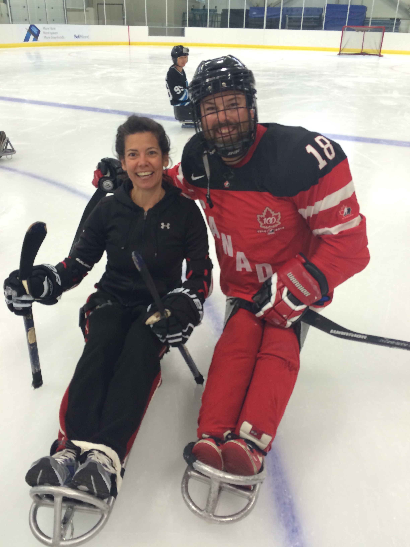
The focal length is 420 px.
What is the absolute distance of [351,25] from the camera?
13516mm

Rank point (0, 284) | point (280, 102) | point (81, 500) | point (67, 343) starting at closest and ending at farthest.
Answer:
point (81, 500) → point (67, 343) → point (0, 284) → point (280, 102)

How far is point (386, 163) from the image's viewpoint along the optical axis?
3.46 metres

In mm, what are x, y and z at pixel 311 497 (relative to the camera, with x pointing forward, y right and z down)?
(1078, 272, 572)

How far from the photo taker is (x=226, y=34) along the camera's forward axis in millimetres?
14031

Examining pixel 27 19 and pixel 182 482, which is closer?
pixel 182 482

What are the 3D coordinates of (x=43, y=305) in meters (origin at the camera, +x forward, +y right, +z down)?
(1.82, -0.70, 0.14)

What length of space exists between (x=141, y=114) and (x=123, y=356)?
455 cm

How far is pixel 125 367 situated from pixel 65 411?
0.18 m

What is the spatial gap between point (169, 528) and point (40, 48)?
1482 cm

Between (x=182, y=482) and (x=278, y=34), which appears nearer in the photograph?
(x=182, y=482)

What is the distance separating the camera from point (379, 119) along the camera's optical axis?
4.93 m

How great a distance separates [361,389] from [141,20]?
16859mm

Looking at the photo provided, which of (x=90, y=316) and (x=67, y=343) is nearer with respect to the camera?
(x=90, y=316)

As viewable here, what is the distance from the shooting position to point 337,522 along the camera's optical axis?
40.3 inches

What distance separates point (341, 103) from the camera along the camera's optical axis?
18.6 feet

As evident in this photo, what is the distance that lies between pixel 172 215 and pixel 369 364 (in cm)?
88

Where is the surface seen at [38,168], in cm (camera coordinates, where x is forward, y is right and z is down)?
(338, -133, -84)

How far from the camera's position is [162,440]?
1229 millimetres

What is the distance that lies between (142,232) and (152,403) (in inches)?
21.4

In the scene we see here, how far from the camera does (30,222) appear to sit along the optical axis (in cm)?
248

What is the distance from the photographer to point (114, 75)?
25.6 ft

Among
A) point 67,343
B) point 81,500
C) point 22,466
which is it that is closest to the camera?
point 81,500
